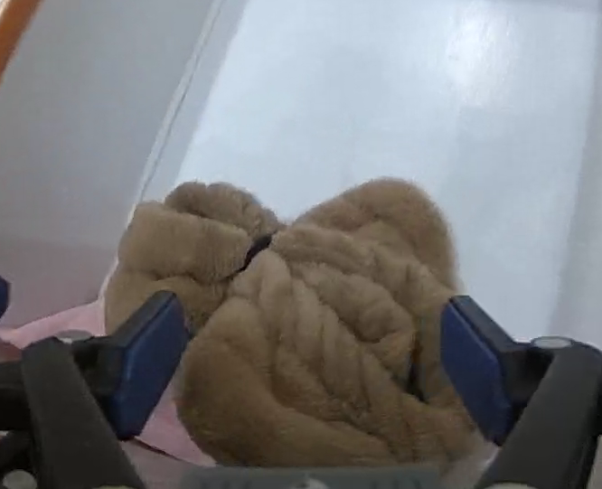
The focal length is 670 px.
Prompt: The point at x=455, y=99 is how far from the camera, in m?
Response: I'd say 0.271 meters.

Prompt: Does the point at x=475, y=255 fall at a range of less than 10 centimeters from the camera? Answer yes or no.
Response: no

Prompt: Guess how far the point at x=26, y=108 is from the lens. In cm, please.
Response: Roughly 21.8 centimeters.

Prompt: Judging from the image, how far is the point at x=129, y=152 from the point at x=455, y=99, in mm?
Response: Around 140 millimeters, point to point.

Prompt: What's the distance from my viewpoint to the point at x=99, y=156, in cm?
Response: It's 26.5 centimeters away.

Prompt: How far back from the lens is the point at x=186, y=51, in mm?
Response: The depth is 304 millimeters.

